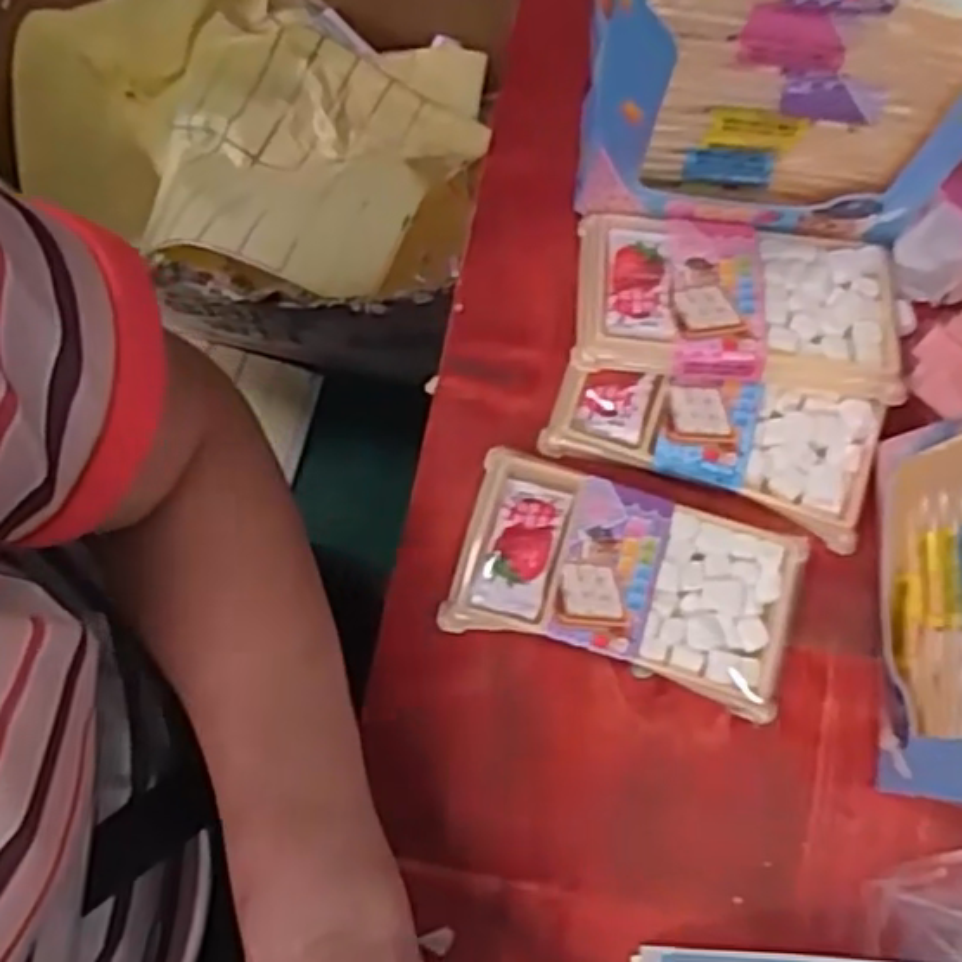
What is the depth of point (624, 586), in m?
0.400
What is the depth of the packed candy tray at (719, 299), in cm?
43.7
